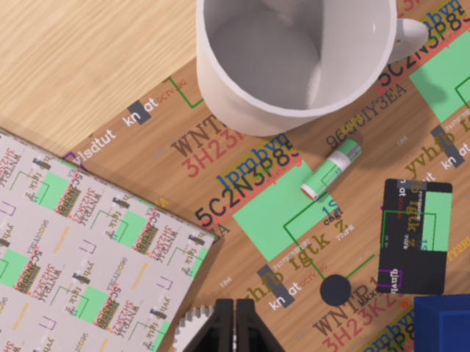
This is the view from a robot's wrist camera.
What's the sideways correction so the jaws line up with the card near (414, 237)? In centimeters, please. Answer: right by 13.4 centimeters
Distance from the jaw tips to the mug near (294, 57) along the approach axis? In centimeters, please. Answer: 13.4 centimeters
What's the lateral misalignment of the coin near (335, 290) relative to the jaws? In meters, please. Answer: right by 0.073 meters
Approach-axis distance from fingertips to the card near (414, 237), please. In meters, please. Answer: 0.135 meters
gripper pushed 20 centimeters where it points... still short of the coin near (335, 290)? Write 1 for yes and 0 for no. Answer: 0
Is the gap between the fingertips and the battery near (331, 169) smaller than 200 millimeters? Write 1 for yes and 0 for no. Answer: 1
